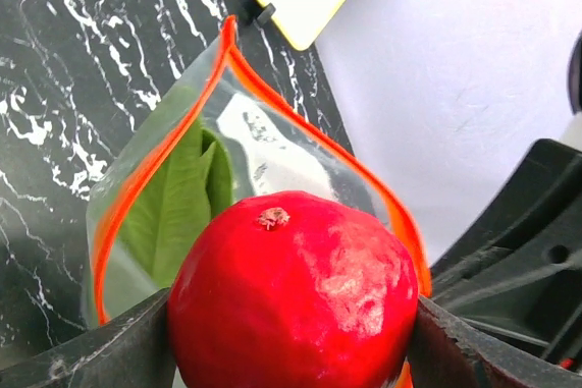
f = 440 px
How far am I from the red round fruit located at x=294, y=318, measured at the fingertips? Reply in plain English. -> Looks like 0.047 m.
